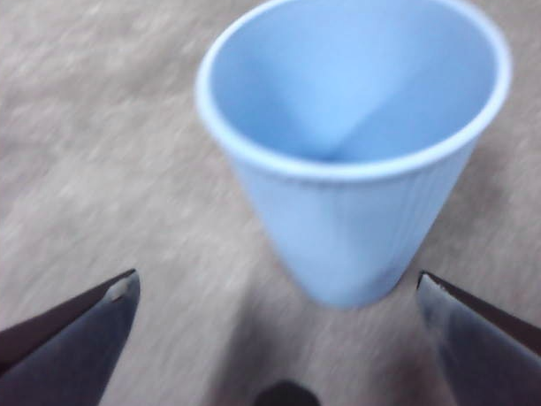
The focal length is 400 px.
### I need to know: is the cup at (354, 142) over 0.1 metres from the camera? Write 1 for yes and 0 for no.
1

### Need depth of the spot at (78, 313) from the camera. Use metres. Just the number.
0.098

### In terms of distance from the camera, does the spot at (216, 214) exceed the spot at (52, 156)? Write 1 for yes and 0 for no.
0

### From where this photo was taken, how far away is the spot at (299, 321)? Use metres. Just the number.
0.177

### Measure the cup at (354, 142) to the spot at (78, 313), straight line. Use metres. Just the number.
0.124

